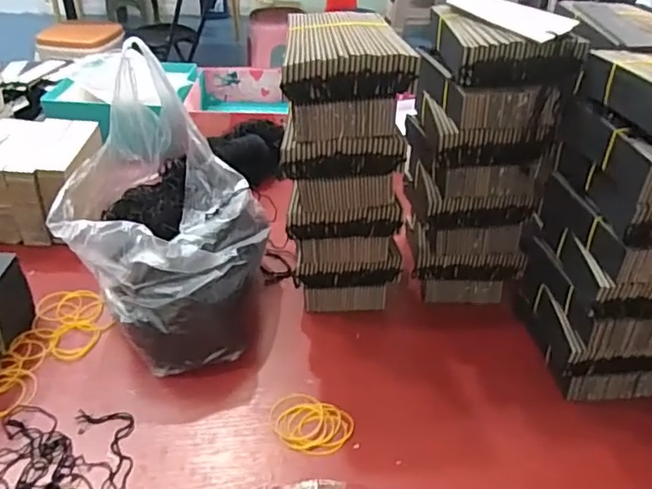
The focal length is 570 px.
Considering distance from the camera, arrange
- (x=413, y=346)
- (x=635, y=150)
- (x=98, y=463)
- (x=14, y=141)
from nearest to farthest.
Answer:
(x=635, y=150), (x=98, y=463), (x=413, y=346), (x=14, y=141)

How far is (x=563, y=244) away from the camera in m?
0.53

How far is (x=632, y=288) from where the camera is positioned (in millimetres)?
451

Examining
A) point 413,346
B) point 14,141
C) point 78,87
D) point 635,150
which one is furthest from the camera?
point 78,87

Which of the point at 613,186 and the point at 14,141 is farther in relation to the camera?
the point at 14,141

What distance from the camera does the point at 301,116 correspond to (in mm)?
480

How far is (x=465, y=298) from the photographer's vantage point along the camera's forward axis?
0.64 metres

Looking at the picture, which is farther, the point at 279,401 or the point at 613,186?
the point at 279,401

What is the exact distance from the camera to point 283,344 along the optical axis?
59.1 cm

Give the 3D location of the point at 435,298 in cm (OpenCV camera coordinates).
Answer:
(12.3, 6.1, 63.8)

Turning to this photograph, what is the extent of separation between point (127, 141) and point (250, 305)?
8.81 inches

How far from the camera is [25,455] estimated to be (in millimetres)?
479

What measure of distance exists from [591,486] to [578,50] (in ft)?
1.20

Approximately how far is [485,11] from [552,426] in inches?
15.05

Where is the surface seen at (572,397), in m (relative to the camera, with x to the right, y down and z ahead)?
(0.231, 0.143, 0.530)

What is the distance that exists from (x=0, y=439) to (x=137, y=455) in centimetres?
11.8

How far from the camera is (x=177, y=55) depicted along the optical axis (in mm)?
2531

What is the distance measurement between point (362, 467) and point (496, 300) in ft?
0.84

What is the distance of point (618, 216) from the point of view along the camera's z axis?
0.44 meters

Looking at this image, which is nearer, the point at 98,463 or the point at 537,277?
the point at 98,463

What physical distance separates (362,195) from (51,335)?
1.146ft

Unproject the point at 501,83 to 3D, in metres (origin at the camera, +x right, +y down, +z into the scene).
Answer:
(0.152, -0.139, 0.491)

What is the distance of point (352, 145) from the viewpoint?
1.631 ft
